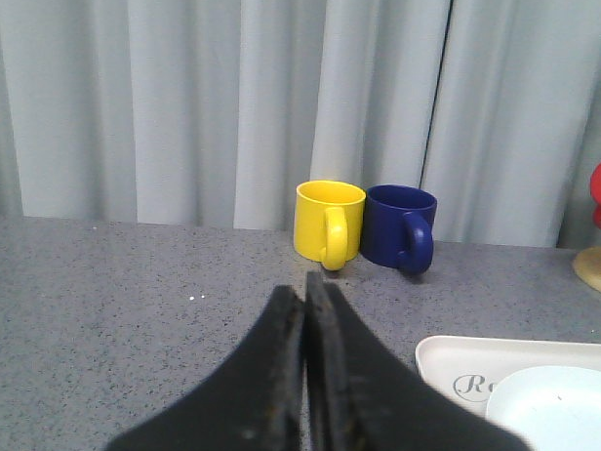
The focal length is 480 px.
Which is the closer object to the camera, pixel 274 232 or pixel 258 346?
pixel 258 346

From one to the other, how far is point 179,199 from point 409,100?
342mm

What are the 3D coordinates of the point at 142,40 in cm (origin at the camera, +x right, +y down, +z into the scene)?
(-19.3, -22.6, 58.2)

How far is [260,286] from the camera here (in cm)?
54.2

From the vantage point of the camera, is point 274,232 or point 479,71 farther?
point 274,232

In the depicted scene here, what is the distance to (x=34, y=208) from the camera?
2.230 ft

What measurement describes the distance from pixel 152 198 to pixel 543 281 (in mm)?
522

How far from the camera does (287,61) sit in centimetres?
60.4

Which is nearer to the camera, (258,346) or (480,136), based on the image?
(258,346)

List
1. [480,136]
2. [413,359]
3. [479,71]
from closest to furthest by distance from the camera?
[413,359]
[479,71]
[480,136]

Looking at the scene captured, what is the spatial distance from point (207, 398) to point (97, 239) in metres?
0.612

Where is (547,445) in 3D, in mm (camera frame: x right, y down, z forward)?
(182, 162, 360)

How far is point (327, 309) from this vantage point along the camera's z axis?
0.103 meters

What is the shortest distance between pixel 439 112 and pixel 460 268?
20.1 cm

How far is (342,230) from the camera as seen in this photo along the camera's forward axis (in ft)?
1.807

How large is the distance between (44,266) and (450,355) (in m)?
0.451

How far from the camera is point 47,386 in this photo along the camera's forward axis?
388mm

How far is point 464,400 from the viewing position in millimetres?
398

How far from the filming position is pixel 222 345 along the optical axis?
0.445 metres

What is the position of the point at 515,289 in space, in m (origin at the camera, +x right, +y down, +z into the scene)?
(0.255, 0.076, 0.574)

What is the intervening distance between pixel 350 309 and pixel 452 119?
0.560 m

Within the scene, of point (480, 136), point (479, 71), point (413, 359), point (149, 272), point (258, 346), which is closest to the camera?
point (258, 346)

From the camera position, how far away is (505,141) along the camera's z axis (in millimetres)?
637
